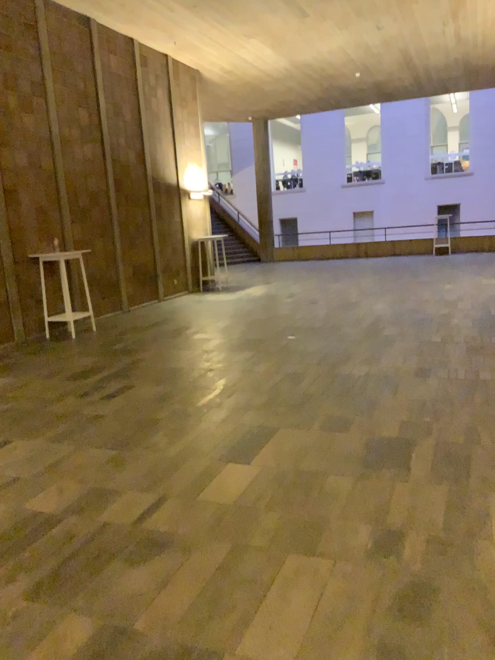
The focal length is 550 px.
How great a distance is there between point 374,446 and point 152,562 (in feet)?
5.19

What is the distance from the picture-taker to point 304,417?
3.93 meters

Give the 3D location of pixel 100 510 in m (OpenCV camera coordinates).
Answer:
(-0.75, 0.97, 2.84)

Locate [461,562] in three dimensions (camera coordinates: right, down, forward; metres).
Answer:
(0.87, 0.97, 2.23)

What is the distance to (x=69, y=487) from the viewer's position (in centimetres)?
313

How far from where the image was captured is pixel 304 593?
6.93 feet

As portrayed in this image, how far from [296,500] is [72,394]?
2776 millimetres

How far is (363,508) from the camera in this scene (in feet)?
8.82

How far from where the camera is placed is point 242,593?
84.0 inches

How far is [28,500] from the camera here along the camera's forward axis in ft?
9.91

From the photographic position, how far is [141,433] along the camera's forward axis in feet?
12.7

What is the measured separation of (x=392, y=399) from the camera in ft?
13.6

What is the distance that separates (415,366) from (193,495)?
8.85 ft

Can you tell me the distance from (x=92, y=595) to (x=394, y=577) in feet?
3.90

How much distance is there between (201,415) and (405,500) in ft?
5.92

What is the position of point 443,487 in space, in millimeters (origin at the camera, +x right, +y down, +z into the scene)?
(1012, 845, 2834)

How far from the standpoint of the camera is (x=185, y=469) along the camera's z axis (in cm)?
324
